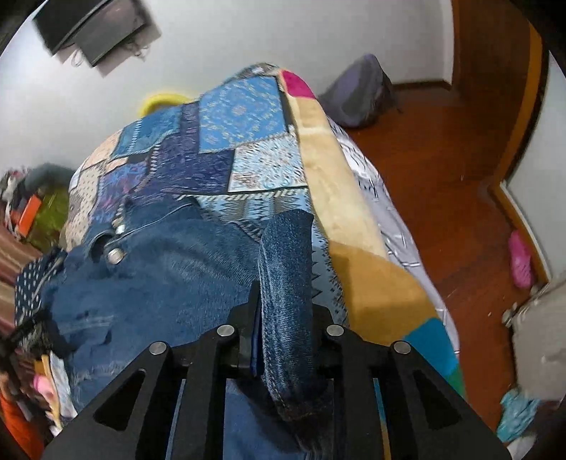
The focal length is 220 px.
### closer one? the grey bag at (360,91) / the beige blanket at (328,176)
The closer one is the beige blanket.

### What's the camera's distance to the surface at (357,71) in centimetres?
I'd estimate 88.5 centimetres.

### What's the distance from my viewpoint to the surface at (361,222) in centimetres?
Roughly 30.1 centimetres from the viewpoint.

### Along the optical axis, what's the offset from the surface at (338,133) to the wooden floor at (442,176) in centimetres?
by 31.8 centimetres

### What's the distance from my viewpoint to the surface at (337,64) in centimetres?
The surface at (337,64) sits about 105.0 centimetres away.

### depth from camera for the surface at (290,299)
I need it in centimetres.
It's about 8.6 centimetres away.

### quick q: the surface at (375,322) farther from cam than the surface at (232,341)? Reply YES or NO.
YES.

